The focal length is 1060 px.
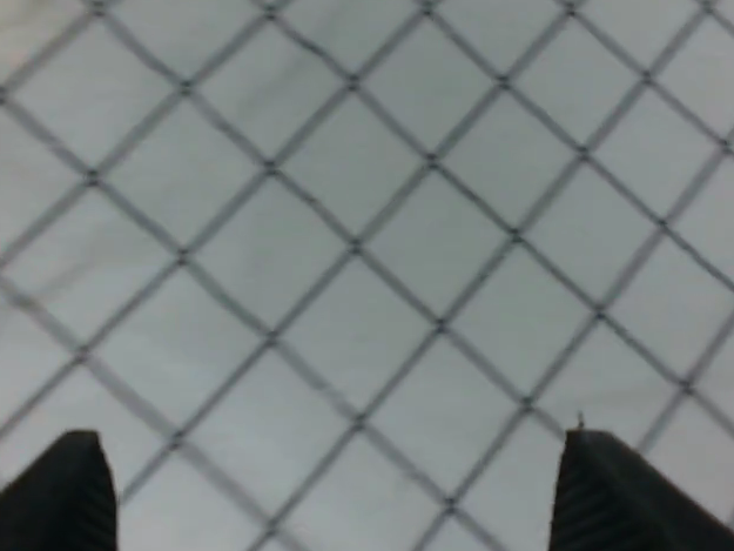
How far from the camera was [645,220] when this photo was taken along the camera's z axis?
0.407m

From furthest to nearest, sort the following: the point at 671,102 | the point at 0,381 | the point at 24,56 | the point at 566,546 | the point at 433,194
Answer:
the point at 671,102 → the point at 433,194 → the point at 24,56 → the point at 0,381 → the point at 566,546

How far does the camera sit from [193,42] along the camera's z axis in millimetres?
370

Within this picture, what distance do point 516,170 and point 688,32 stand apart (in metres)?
0.106

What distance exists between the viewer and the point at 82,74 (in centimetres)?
35.4

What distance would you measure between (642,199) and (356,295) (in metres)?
0.123

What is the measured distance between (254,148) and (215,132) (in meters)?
0.015

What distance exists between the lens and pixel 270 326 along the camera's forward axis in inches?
13.87

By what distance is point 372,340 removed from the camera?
1.188ft

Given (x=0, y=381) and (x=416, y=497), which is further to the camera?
(x=416, y=497)

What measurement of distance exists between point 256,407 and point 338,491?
3.8 centimetres

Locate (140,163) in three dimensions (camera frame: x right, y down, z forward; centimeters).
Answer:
(-7.6, -3.8, 35.3)

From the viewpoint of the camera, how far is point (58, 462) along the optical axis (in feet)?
0.345

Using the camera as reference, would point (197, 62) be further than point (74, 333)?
Yes

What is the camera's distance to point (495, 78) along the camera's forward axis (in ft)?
1.327

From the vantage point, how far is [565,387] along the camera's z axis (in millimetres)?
379

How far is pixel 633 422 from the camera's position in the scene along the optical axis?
383 mm

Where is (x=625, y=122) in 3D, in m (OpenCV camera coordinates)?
(0.100, -0.060, 0.417)

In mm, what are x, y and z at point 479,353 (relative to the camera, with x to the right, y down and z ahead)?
(39, 27, 373)

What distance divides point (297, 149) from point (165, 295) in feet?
0.234

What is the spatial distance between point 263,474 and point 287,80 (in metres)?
0.139

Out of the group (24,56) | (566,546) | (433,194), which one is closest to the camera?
(566,546)

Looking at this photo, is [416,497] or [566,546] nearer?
[566,546]
